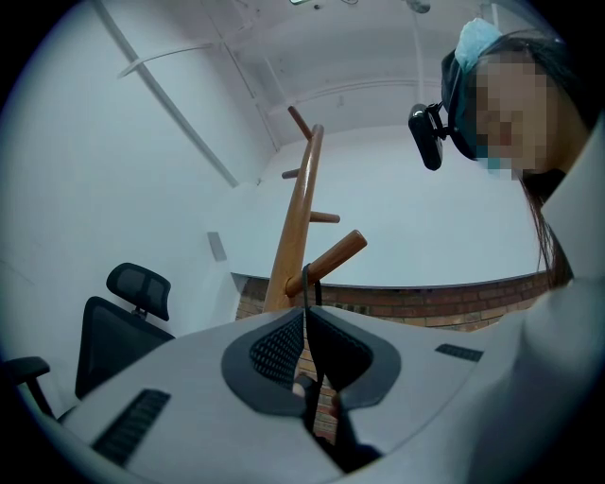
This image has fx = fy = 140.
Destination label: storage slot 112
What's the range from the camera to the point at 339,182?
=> The camera sees the point at 339,182 at a depth of 103.1 centimeters.
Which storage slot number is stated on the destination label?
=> The destination label states storage slot number 112.
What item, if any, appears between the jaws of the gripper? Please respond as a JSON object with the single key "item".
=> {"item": "thin black strap"}
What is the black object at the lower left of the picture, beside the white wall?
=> It is a black office chair with a headrest.
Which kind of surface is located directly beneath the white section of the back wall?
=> A brick surface is located directly beneath the white section of the back wall.
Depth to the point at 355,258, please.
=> The point at 355,258 has a depth from the camera of 73.0 centimeters.
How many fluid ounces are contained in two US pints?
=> 32 US fluid ounces
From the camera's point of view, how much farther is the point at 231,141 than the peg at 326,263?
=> The depth gap between the peg at 326,263 and the farther point at 231,141 is 91.4 centimeters.
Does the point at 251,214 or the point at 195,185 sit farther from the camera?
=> Between the point at 251,214 and the point at 195,185, the one lying at greater depth is the point at 251,214.
